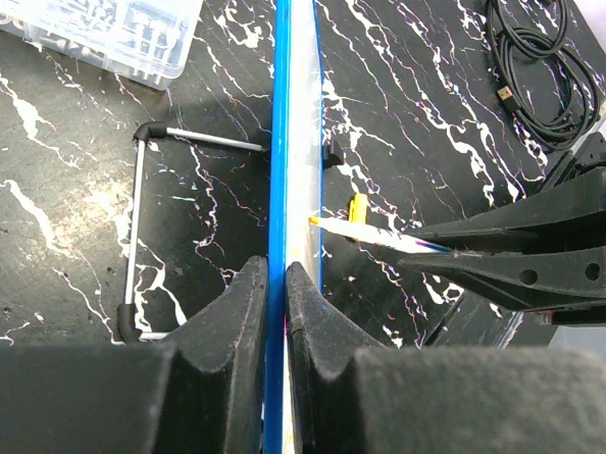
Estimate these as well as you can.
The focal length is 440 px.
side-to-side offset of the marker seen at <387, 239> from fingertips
6.5 centimeters to the right, approximately.

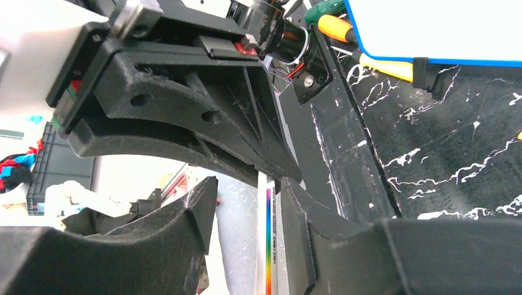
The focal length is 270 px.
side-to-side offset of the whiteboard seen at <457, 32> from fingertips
17.2 centimeters to the right, approximately.

